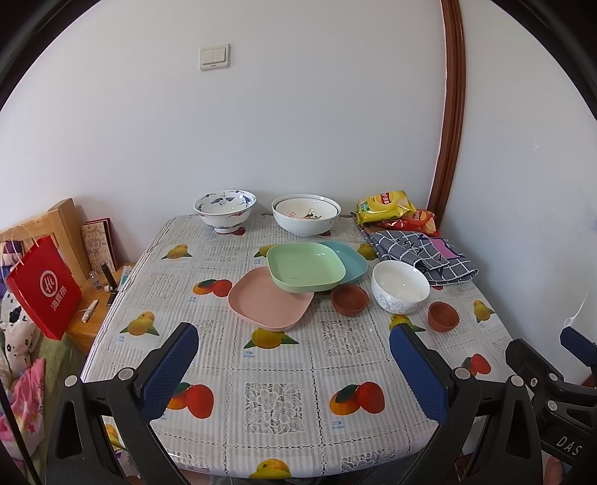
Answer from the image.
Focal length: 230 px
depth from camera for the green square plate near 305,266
Depth: 47.0 centimeters.
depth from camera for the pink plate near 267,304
Depth: 41.6 centimeters.
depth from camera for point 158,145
Depth: 57.8 centimeters.
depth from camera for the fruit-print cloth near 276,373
Depth: 31.1 centimeters.
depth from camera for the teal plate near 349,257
Depth: 53.6 centimeters.
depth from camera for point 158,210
Depth: 70.4 centimeters.
